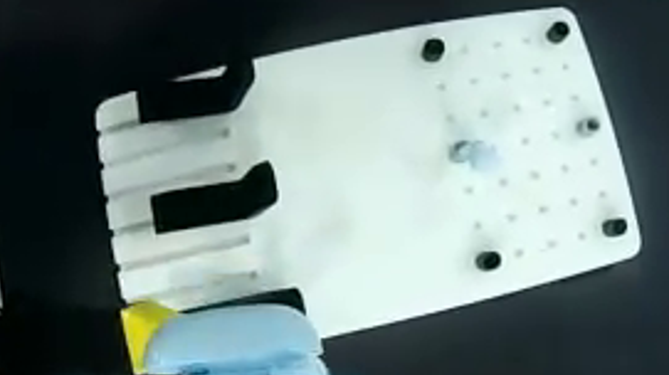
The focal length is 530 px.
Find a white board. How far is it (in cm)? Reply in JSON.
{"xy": [381, 225], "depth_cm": 27.7}
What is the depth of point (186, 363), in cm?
12.4
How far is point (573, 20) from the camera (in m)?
0.294
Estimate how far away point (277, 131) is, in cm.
27.8
